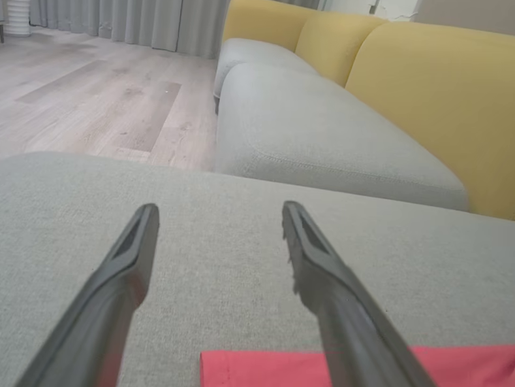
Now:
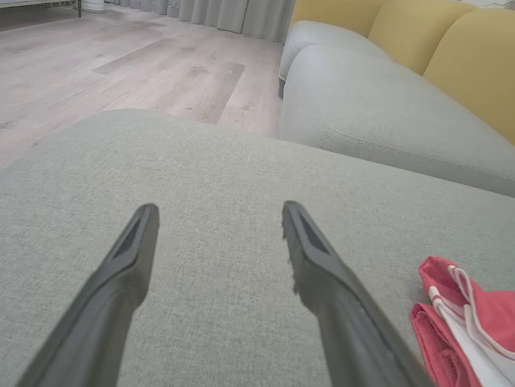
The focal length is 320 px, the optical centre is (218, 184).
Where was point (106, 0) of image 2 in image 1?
[32, 24]
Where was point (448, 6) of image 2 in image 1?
[362, 20]
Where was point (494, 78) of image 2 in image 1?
[405, 87]
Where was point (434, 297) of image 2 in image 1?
hidden
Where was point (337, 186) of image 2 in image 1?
[251, 222]
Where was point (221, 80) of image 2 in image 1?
[157, 100]
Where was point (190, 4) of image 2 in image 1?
[122, 25]
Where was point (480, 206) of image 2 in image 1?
[391, 223]
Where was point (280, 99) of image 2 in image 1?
[216, 116]
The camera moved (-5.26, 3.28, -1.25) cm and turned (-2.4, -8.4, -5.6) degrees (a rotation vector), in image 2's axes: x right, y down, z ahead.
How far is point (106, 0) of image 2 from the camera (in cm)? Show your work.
Match in image 1: (32, 24)
Lens distortion: small
Without the rotation = (32, 24) rotated by (2.4, 8.4, 5.6) degrees = (103, 4)
Parallax in y = 4 - 0 = 4 px, too small to triangulate
Depth by eye ≈ 369.5 cm
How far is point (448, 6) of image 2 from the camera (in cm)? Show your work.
Match in image 1: (362, 20)
Lens distortion: too large to triangulate
Depth by eye ≈ 151.4 cm
